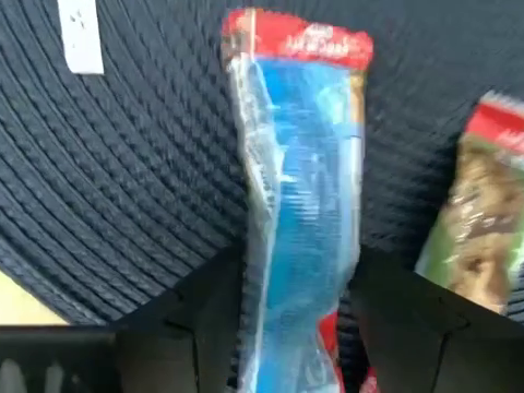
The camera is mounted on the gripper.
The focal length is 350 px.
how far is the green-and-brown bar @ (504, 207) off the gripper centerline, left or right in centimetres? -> right: 6.1
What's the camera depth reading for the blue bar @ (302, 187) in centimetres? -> 8.8
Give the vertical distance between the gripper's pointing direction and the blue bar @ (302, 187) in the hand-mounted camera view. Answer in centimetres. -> up: 2.8
